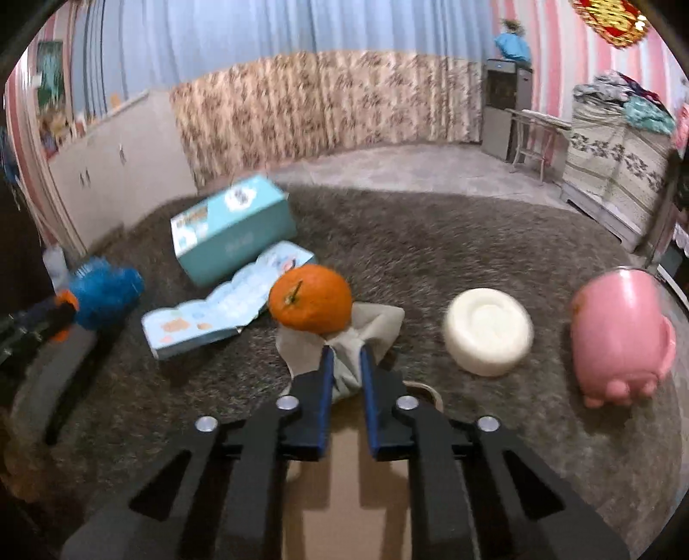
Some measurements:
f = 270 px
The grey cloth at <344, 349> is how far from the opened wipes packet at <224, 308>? Roughly 4.6 inches
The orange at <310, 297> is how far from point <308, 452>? Roughly 3.2 inches
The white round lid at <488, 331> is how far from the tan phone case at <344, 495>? Roughly 4.8 inches
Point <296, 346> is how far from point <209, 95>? Roughly 88.8 inches
